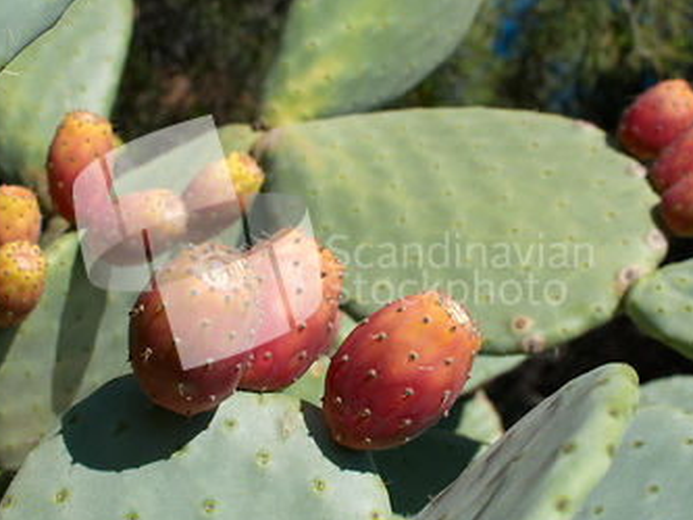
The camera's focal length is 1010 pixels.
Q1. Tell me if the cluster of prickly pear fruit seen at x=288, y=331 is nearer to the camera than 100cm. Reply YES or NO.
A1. YES

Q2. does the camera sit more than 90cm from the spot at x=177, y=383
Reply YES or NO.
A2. NO

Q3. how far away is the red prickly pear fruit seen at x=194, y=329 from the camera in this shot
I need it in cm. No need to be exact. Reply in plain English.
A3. Its depth is about 38cm.

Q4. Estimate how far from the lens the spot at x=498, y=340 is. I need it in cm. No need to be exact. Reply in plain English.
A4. I'd say 57cm.

